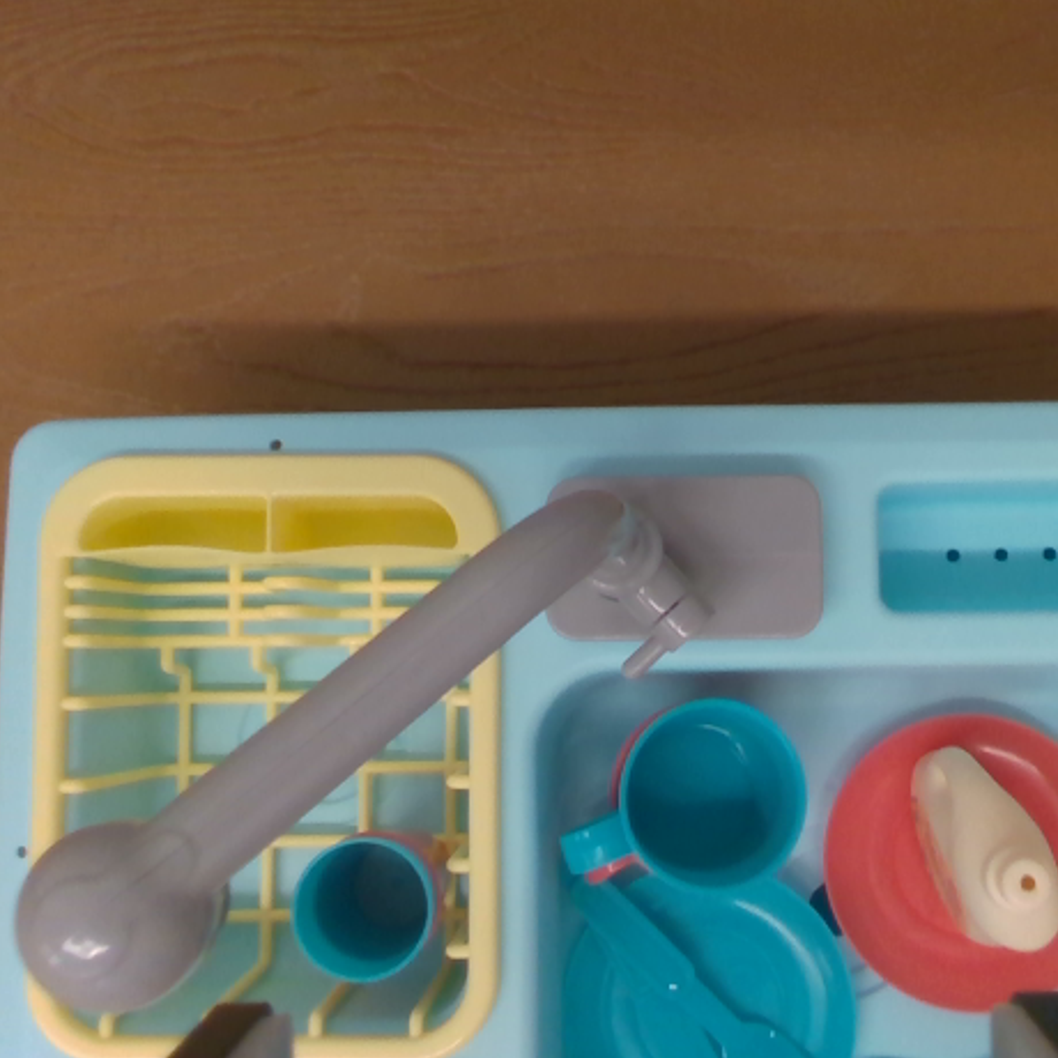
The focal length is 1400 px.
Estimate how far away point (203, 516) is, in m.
0.449
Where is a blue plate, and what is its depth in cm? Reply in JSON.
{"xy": [764, 951], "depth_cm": 47.8}
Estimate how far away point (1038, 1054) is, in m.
0.129
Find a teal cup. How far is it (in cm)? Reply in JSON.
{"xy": [714, 790], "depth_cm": 46.9}
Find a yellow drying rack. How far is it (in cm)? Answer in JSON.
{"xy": [182, 560], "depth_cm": 45.4}
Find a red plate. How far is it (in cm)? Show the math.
Location: (893, 914)
Opposite edges: (974, 716), (974, 1010)
Apparent size = 1010 - 716 = 294 px
Real size ≈ 9.7 cm
Depth = focal length * real size / apparent size = 1400 * 9.7 / 294 = 46.2 cm
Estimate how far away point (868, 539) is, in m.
0.436
